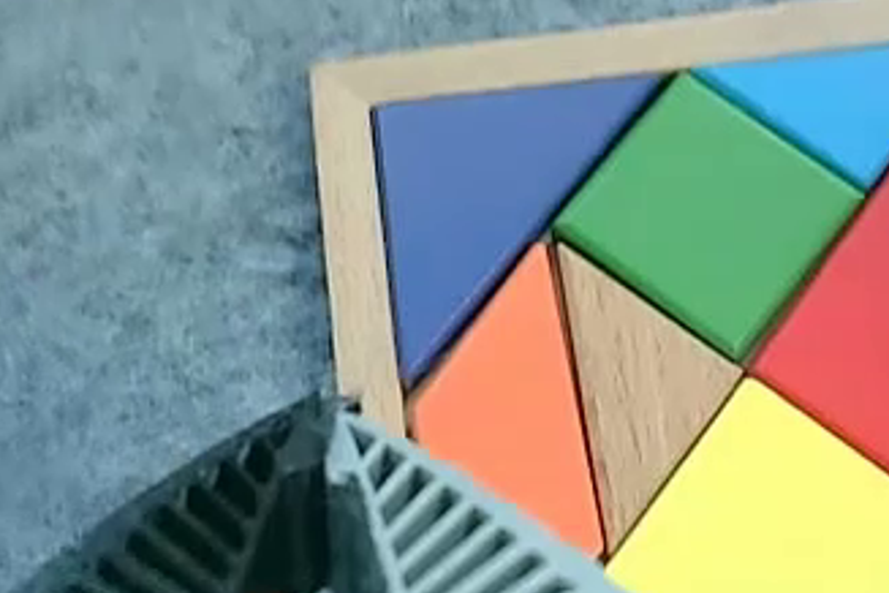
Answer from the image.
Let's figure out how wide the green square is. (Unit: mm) 35
